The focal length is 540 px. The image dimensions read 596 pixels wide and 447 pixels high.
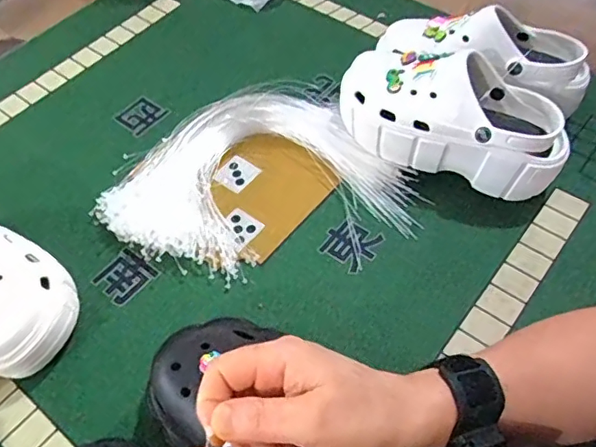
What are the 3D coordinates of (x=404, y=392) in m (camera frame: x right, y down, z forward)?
(0.061, 0.096, 0.301)

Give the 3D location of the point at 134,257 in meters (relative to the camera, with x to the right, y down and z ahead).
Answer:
(-0.175, 0.037, 0.593)

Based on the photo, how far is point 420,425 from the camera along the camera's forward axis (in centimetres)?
29.0

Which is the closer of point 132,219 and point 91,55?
point 132,219

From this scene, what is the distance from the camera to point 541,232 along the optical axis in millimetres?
561

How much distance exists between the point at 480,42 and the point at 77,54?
0.57 metres

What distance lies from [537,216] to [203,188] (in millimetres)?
373

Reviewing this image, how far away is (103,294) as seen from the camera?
1.880 ft

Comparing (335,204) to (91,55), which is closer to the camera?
(335,204)

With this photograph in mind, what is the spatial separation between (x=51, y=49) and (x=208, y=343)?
1.936ft

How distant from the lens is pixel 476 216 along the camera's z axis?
0.58 meters

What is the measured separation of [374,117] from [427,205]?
114mm

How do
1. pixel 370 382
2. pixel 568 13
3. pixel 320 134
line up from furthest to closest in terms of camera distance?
pixel 568 13
pixel 320 134
pixel 370 382

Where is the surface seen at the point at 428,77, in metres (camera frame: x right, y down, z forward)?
(0.139, -0.154, 0.559)

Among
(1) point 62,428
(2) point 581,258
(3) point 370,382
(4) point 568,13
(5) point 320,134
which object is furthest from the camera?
(4) point 568,13

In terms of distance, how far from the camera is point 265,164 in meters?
0.66

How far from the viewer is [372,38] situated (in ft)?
2.55

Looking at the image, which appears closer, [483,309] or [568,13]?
[483,309]

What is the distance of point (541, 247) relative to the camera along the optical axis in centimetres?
55.2

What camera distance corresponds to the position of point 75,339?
1.802 feet

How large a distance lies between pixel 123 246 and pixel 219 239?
0.11m

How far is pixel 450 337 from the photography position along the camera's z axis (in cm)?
50.7

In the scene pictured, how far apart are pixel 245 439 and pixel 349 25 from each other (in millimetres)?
659
